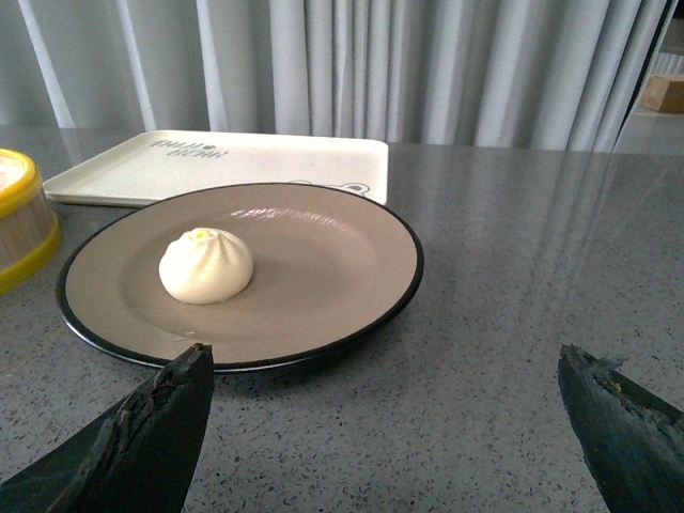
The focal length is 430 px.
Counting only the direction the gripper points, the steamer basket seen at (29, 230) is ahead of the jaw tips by 22.1 cm.
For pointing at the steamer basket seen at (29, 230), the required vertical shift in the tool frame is down.
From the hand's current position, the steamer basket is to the left.
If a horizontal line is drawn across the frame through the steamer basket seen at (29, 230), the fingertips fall below it.
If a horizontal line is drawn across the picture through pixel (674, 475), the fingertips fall above it.
